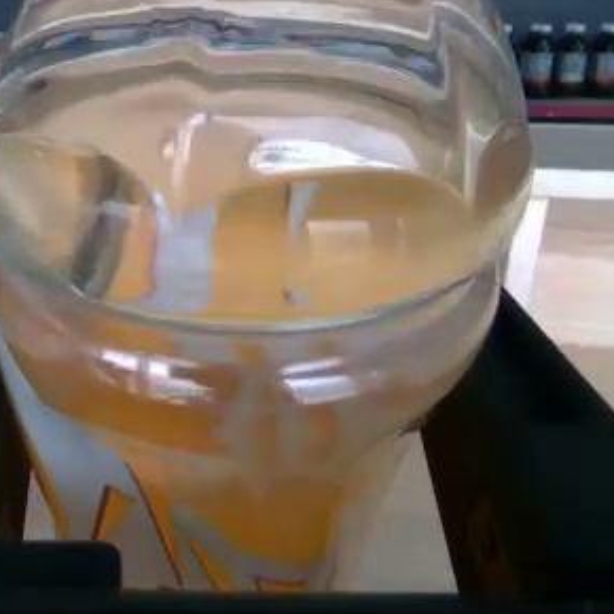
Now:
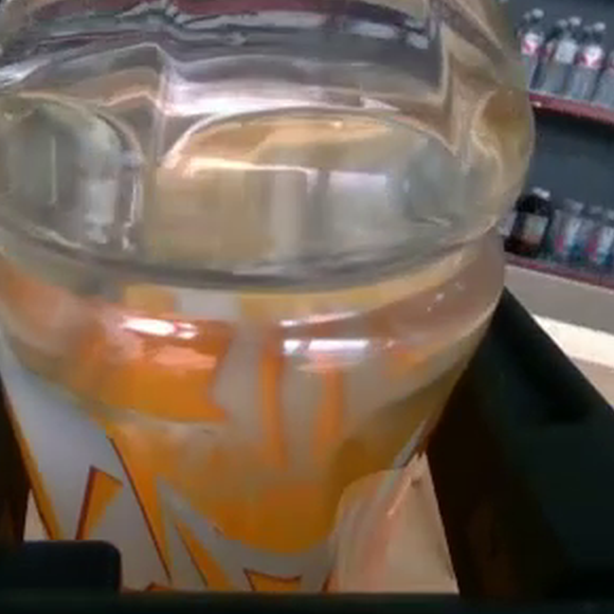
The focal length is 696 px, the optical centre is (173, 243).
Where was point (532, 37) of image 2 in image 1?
out of view
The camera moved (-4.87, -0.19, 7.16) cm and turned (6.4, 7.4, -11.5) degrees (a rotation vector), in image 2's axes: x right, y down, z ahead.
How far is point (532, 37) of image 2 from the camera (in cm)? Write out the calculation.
Match in image 1: out of view, so can't triangulate
Depth ≈ 174.0 cm
